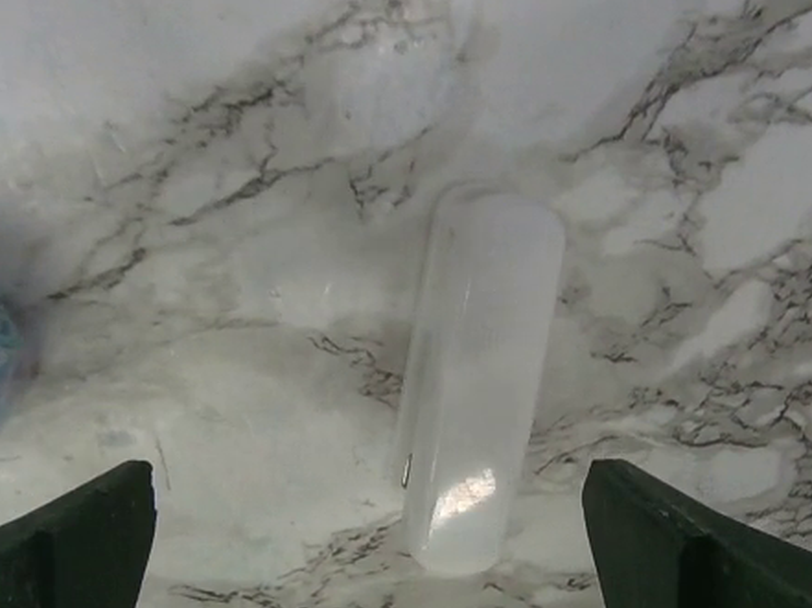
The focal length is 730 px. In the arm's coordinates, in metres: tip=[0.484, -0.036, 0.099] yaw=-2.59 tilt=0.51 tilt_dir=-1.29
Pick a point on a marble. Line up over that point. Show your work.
Marble: pixel (201, 139)
Going straight down, the gripper lands at: (337, 345)
Error right in the picture ≈ -0.034 m
Error up in the picture ≈ 0.061 m
Picture right, in the arm's axes = (cos(yaw), sin(yaw)) = (cos(-2.59), sin(-2.59)) = (-0.852, -0.524)
Picture up, in the arm's axes = (-sin(yaw), cos(yaw)) = (0.524, -0.852)
Move = error right × picture right + error up × picture up = -0.034 × (-0.852, -0.524) + 0.061 × (0.524, -0.852) = (0.061, -0.034) m
Target = tip + move = (0.484, -0.036) + (0.061, -0.034) = (0.545, -0.070) m
Length of the move = √(0.061² + (-0.034)²) = 0.070 m
Lined up already (within 0.02 m)? 0.070 ≥ 0.02, so no
